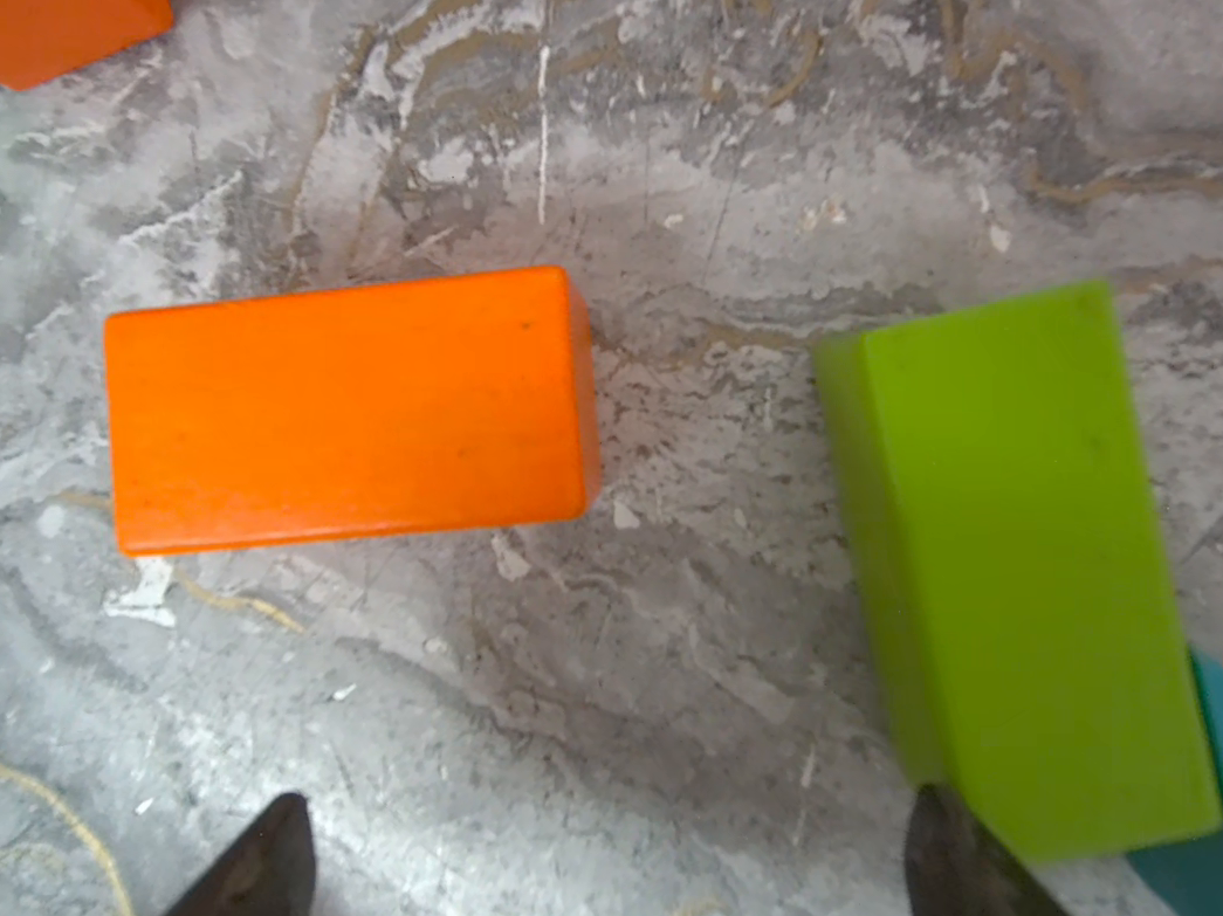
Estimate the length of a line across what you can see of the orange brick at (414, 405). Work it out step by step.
Physical span ≈ 6.2 cm
Endpoints: (110, 431), (594, 390)
Apparent span = √((594 − 110)² + (431 − 390)²) = 486 px
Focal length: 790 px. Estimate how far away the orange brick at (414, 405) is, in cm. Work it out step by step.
Distance = focal length × physical span / apparent span = 790 × 6.2 / 486 = 10.1 cm
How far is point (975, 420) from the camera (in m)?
0.092
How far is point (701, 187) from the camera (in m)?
0.124
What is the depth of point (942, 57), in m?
0.122
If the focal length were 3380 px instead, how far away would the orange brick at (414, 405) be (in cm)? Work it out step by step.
Distance = focal length × physical span / apparent span = 3380 × 6.2 / 486 = 43.1 cm
